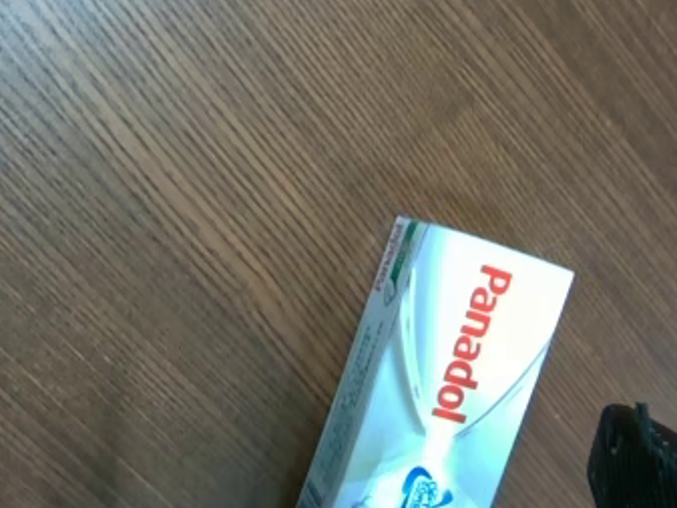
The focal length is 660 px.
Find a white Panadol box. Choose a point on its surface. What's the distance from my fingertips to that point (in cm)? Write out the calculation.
Where the fingertips would meet: at (276, 439), depth ~ 9.5 cm
White Panadol box: at (467, 296), depth ~ 19.0 cm
Forward = object depth - fingertip depth = 19.0 - 9.5 = 9.5 cm
Right of the fingertips ~ 5.4 cm
Down from the fingertips ~ -0.8 cm
Straight-line distance = sqrt(forward**2 + right**2 + down**2) = sqrt(9.5**2 + 5.4**2 + (-0.8)**2) = 11.0 cm
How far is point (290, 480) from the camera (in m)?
0.210
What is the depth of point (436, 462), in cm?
19.2
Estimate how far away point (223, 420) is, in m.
0.204
